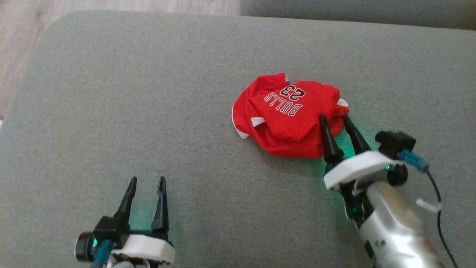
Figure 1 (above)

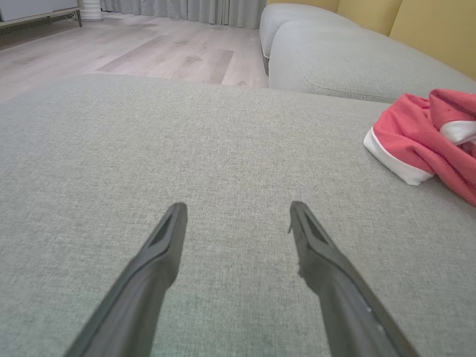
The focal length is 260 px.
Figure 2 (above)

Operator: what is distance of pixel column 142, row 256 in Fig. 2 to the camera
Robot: 7.6 centimeters
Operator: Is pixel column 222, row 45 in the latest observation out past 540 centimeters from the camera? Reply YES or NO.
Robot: NO
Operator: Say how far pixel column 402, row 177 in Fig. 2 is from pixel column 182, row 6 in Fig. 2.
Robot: 373.6 centimeters
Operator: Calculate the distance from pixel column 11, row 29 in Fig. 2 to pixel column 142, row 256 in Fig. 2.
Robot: 295.4 centimeters
